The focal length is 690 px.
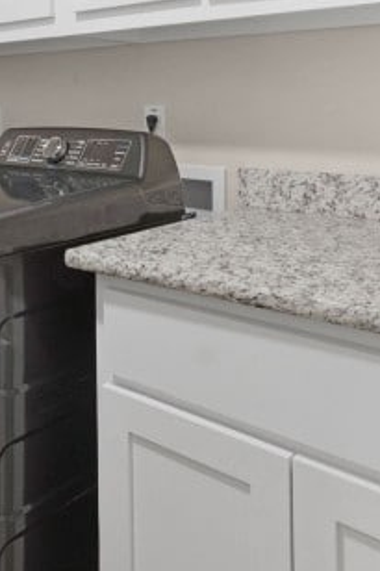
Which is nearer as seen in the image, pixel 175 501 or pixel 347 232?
pixel 175 501

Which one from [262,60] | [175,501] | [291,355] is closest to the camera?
[291,355]

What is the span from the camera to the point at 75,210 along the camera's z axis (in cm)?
135

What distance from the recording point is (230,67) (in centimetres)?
181

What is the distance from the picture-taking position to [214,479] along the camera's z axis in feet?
3.90

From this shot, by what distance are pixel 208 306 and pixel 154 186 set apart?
21.4 inches

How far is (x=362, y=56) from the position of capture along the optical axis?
1.60 m

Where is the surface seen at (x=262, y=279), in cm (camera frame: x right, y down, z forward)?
(10, -2, 106)

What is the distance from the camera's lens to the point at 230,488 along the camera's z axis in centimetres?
117

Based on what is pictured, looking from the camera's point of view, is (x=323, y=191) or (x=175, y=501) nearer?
(x=175, y=501)

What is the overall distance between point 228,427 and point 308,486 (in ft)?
0.48

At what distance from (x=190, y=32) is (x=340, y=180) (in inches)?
21.2

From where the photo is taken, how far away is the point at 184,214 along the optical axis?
171 cm

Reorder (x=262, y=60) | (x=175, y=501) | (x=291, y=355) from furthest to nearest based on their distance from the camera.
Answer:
(x=262, y=60)
(x=175, y=501)
(x=291, y=355)

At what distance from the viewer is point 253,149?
1818mm

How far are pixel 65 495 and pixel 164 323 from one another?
0.50m

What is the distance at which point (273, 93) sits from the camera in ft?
5.75

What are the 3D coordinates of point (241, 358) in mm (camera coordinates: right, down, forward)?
(74, 100, 1101)

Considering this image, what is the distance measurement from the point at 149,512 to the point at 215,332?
369mm

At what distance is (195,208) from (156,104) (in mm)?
329

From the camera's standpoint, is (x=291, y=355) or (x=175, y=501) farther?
(x=175, y=501)

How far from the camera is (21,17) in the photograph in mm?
1740

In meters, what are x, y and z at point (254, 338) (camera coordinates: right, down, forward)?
(0.09, 0.07, 1.08)
